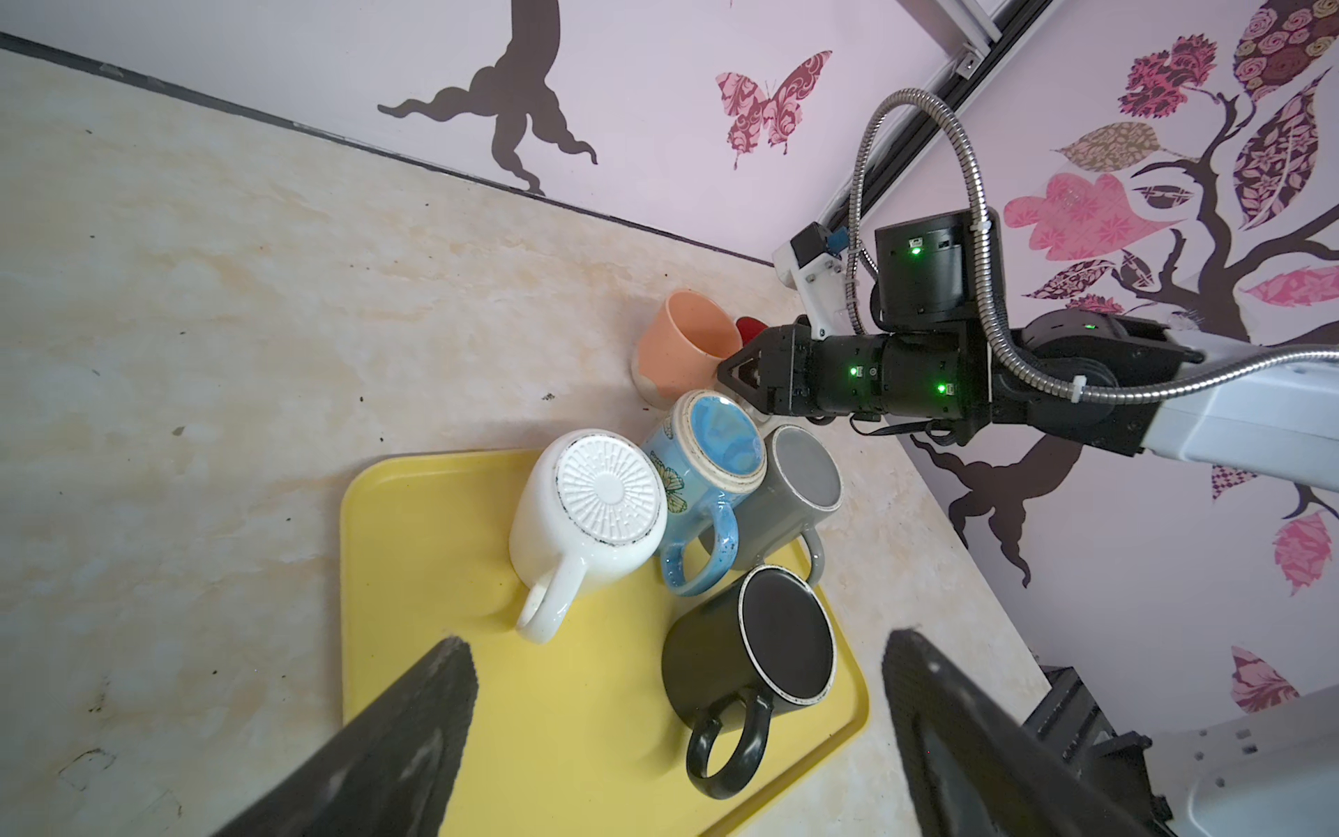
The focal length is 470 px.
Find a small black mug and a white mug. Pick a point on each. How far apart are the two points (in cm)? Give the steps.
Small black mug: at (750, 649), depth ≈ 27.7 cm
White mug: at (588, 527), depth ≈ 27.6 cm
Gap in the image plane ≈ 11.8 cm
Depth gap = 27.7 - 27.6 = 0.1 cm
Straight-line distance = sqrt(gap in the image plane^2 + depth gap^2) = sqrt(11.8^2 + 0.1^2) = 11.8 cm
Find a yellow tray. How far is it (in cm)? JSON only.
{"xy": [579, 736], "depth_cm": 29.1}
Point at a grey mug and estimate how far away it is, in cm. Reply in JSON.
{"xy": [797, 495], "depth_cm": 35.3}
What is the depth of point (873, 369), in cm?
33.0
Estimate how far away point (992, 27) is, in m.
0.681
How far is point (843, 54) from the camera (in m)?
0.679
